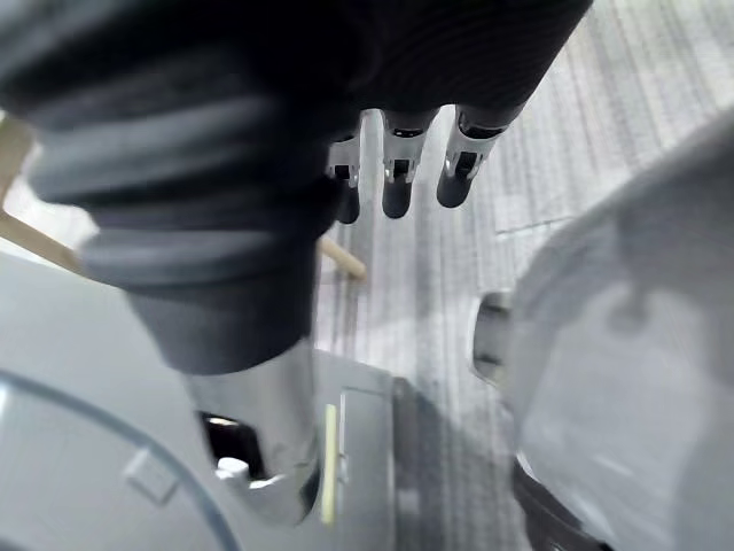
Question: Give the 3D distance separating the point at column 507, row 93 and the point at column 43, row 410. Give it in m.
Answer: 0.210

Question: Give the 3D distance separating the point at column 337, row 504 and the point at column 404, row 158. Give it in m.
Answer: 0.288

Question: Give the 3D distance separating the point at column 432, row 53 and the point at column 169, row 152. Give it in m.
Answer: 0.048

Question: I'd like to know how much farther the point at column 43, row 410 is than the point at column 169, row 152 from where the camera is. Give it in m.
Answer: 0.109

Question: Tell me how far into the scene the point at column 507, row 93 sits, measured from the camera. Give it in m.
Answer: 0.079

